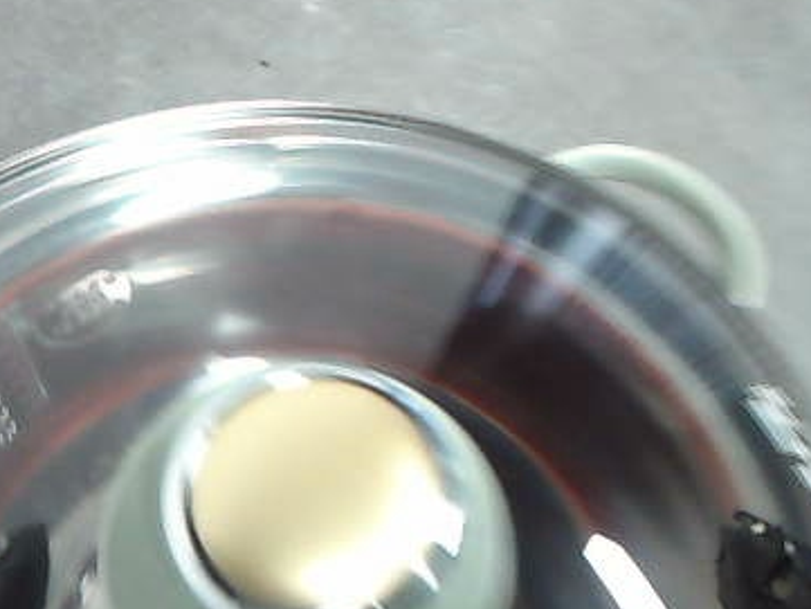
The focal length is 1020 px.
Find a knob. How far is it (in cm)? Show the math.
Pixel: (317, 504)
Edge pixels: (226, 583), (415, 425)
Span in the image = sqrt((415 - 226)**2 + (583 - 425)**2) = 246 px
Actual span ~ 3.9 cm
Distance = focal length * actual span / span in the image = 1020 * 3.9 / 246 = 16.2 cm
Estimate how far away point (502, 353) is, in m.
0.274
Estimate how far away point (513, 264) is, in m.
0.264
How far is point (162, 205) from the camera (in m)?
0.249
